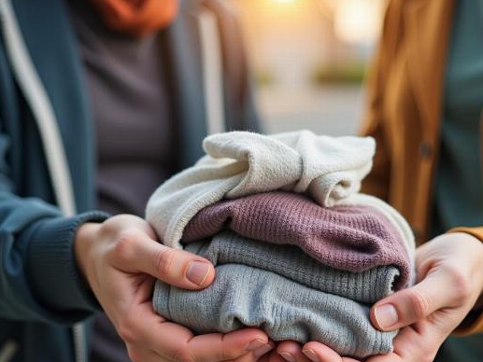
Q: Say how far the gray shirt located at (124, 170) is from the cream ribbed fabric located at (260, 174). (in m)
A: approximately 0.36 m
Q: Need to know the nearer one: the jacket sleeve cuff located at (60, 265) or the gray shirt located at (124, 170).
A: the jacket sleeve cuff
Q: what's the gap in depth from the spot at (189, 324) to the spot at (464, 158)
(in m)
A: approximately 0.30 m
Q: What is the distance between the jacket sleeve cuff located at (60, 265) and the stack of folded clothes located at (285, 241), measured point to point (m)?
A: approximately 0.22 m
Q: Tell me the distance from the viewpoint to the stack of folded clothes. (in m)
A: approximately 0.82 m
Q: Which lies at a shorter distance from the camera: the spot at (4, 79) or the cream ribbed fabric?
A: the cream ribbed fabric
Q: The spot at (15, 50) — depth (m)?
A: approximately 1.05 m
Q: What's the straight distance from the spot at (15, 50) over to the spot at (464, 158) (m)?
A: approximately 0.48 m
